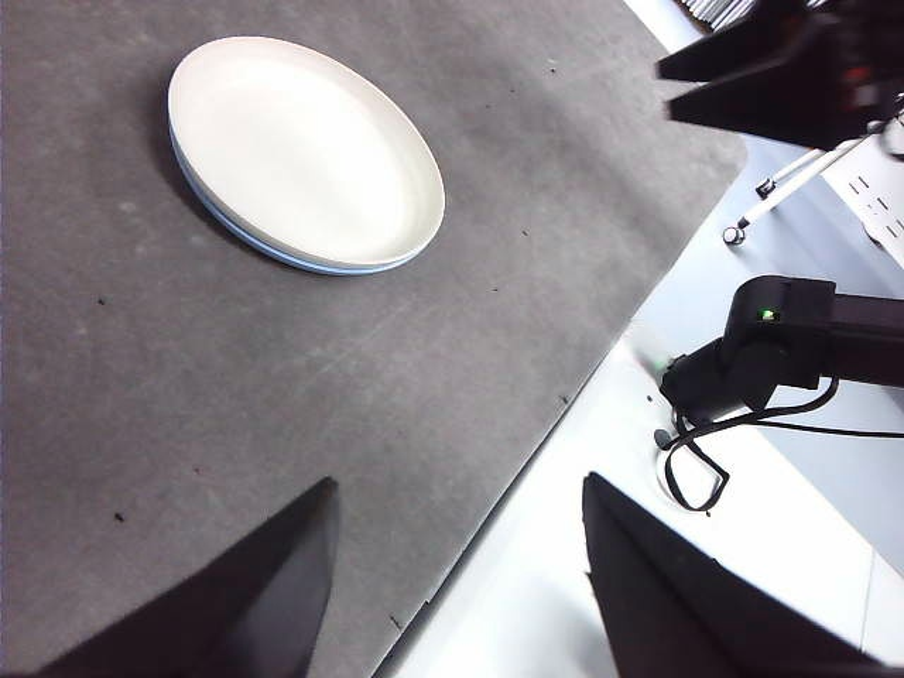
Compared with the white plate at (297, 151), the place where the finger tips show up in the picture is lower.
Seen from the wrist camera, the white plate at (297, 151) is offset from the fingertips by 125 millimetres left.
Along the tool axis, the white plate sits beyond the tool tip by 398 millimetres.
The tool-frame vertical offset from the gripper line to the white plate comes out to 34 millimetres up.
